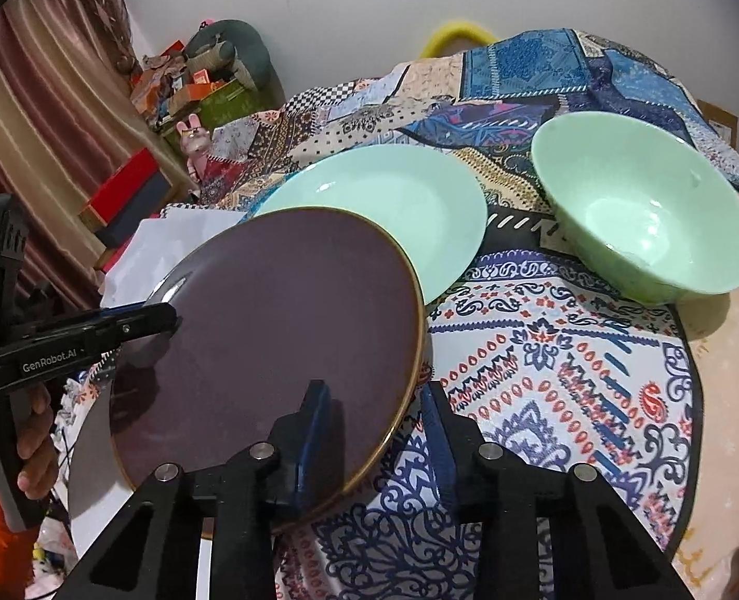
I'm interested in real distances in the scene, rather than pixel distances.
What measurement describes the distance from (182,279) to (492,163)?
0.795 ft

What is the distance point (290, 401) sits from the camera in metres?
0.135

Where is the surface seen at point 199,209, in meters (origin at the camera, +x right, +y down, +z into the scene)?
(-0.349, -0.190, 0.576)

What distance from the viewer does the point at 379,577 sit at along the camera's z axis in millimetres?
91

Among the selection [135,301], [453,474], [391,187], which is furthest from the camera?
[135,301]

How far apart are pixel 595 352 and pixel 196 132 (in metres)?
1.013

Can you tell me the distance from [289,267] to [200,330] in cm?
6.8

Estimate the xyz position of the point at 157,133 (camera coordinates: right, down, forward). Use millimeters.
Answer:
(-1056, -847, 1192)

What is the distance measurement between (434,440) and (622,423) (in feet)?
0.256

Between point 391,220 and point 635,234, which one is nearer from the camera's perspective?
point 635,234

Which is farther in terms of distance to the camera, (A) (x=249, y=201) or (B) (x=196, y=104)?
(B) (x=196, y=104)

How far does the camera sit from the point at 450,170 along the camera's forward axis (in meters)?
0.222

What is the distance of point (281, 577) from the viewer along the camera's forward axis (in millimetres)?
101

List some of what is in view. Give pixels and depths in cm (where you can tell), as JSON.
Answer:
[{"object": "green bowl", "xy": [647, 219]}, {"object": "mint green plate", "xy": [392, 213], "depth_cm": 23.0}]

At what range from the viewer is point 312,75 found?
1.302 metres

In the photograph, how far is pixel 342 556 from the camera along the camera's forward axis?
0.102 metres

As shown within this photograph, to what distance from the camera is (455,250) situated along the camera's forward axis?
0.180 m

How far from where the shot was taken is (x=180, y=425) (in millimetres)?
140
